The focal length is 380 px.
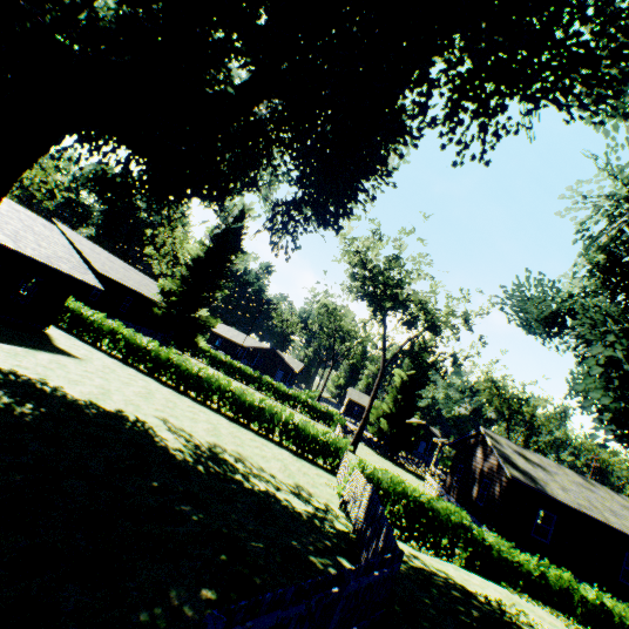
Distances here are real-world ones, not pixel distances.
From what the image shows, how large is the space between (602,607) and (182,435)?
17.2 metres

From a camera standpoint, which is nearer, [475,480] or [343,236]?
[475,480]

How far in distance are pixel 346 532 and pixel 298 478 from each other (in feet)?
23.4

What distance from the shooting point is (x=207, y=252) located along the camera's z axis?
142 feet

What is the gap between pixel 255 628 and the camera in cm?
365

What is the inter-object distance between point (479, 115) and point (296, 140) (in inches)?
401

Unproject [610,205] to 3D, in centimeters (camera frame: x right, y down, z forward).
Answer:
(1246, -463, 1550)

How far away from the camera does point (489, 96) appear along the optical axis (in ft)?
32.2

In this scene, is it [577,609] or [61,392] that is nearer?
[61,392]

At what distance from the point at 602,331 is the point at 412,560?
45.8ft

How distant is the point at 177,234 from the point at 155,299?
90.1 feet

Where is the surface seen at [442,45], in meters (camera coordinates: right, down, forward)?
(4.38, -9.26, 12.28)

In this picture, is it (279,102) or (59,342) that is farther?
(59,342)

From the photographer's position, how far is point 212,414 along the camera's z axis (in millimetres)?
22328

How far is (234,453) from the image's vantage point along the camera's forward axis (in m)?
16.8

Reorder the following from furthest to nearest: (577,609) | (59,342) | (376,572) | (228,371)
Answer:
(228,371)
(59,342)
(577,609)
(376,572)

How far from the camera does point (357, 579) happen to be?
553cm

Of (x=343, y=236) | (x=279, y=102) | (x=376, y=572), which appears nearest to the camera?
(x=376, y=572)

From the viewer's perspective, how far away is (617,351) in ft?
49.9

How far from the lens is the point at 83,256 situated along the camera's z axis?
103 feet

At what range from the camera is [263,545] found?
8.02 metres

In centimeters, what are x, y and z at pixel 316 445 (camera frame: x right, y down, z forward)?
(7, 791, 2356)

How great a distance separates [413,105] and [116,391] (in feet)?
56.9
